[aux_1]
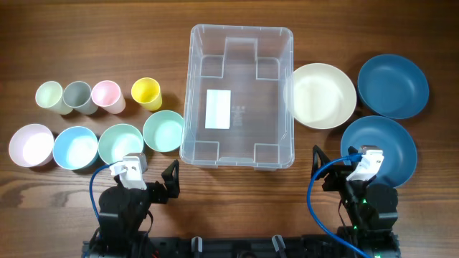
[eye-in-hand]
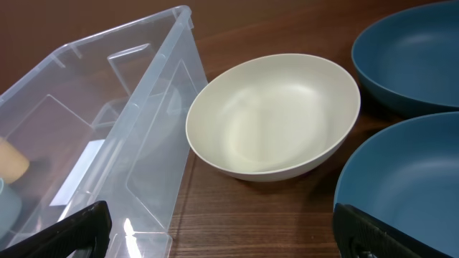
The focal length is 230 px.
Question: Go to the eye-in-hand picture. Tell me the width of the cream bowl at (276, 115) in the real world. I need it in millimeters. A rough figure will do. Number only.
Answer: 186

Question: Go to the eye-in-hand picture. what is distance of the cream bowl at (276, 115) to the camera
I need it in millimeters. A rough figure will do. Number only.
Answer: 320

